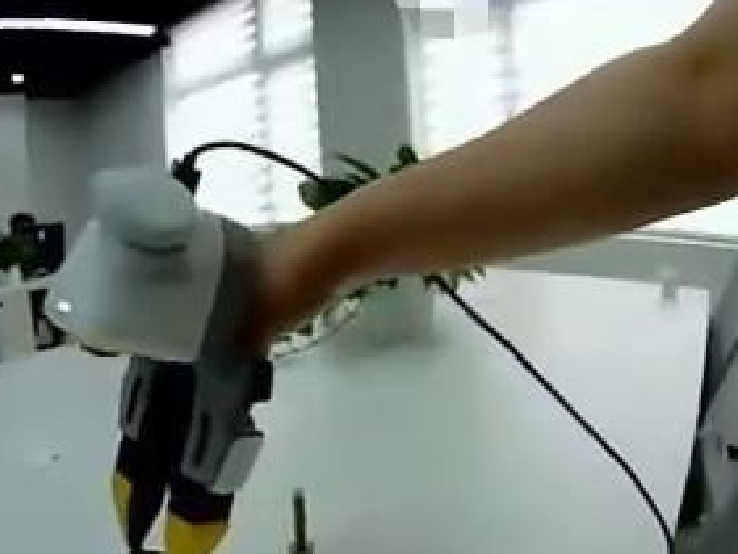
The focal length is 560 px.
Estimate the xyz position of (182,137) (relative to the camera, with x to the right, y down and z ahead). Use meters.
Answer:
(-1.442, -1.153, 4.183)

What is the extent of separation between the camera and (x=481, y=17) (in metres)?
2.61

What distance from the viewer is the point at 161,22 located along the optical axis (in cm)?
416.6

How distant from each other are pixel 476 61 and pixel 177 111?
259.0 cm

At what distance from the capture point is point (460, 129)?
2766 millimetres

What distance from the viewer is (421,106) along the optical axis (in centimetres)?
289.0

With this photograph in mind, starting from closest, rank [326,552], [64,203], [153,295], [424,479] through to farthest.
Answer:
[153,295]
[326,552]
[424,479]
[64,203]

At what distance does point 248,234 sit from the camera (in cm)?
24.6

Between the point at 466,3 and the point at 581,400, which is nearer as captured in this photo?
the point at 581,400

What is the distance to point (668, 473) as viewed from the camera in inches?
19.10

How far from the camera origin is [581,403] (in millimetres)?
699

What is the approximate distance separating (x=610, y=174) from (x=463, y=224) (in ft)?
0.26

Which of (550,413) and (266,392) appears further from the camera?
(550,413)

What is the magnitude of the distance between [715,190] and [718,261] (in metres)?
2.17

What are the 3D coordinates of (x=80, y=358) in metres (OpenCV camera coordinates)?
(-0.571, 0.149, 0.989)

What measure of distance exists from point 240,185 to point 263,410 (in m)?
3.35

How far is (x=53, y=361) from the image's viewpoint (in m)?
0.97

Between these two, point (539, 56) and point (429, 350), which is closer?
point (429, 350)

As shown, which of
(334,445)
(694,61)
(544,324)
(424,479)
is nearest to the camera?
(694,61)

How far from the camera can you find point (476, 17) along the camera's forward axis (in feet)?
8.60

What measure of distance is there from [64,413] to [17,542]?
34.6 cm

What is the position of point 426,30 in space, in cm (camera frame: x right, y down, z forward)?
(34.5, -134.3, 280.5)

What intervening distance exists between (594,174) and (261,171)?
3644 mm
